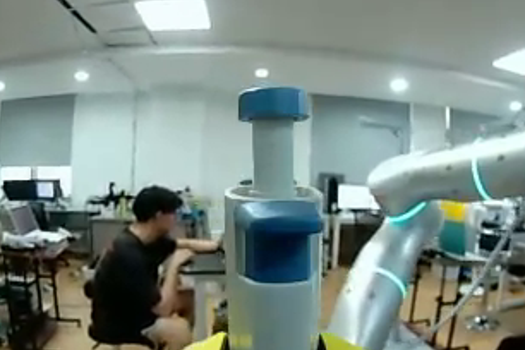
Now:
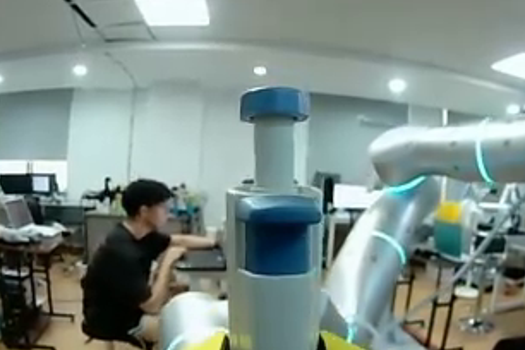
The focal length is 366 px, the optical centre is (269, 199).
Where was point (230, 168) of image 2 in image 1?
[231, 171]
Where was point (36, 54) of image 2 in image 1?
[38, 60]
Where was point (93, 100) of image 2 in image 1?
[95, 105]
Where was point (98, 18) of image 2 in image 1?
[99, 23]
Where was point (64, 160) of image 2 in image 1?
[68, 165]
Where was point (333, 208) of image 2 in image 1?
[338, 209]
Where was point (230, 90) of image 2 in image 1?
[232, 93]
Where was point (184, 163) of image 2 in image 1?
[187, 166]
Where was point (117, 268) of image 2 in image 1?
[125, 272]
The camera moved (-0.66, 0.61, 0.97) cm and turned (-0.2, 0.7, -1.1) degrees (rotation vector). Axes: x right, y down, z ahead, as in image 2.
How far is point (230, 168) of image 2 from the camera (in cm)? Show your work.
Match in image 1: (231, 171)
Lens distortion: small
With the camera's turn undone = (231, 171) rotated by (0.2, -0.7, 1.1) degrees = (227, 169)
Shift in x = 227 − 230 = -3 px, too small to triangulate
Depth ≈ 524.3 cm
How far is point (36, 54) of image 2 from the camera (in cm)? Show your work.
Match in image 1: (38, 60)
Lens distortion: too large to triangulate
Depth ≈ 324.9 cm
